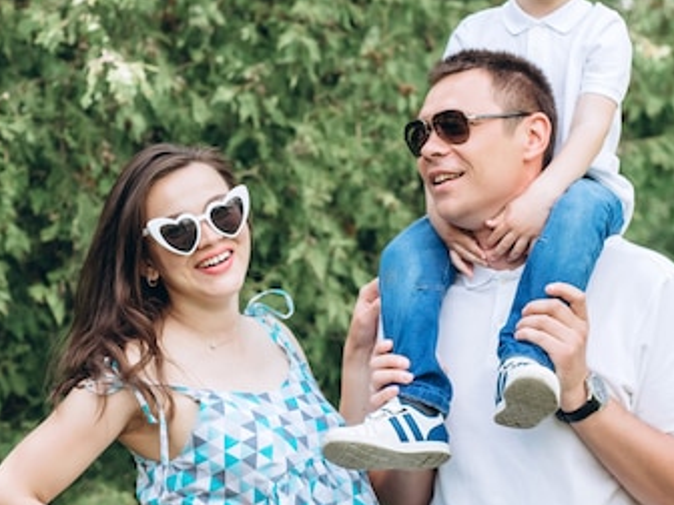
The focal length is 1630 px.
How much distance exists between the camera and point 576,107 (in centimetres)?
294

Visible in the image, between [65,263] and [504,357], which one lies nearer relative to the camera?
[504,357]

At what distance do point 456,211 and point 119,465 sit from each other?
2.98 metres

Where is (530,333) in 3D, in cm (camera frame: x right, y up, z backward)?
(29, -12, -247)

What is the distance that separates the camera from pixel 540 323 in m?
2.48

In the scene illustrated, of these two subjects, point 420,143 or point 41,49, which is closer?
point 420,143

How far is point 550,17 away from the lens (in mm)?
3054

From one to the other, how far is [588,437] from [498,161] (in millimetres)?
518

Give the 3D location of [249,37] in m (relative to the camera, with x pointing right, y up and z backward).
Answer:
(-0.29, 0.72, -5.45)

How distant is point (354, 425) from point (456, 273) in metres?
0.33

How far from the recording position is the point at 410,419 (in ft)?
8.57

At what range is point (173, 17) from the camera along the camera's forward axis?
18.4 feet

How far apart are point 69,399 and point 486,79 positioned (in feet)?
2.96

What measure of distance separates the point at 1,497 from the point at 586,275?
3.47ft

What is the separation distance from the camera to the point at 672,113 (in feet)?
21.2

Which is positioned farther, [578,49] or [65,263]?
[65,263]

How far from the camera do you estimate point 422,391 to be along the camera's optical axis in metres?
2.68

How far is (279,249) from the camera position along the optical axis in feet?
18.3

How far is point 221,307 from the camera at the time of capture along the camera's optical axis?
2.94m

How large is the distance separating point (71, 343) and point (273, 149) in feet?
8.80

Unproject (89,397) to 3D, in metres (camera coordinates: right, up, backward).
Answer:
(-0.42, -0.25, -2.79)
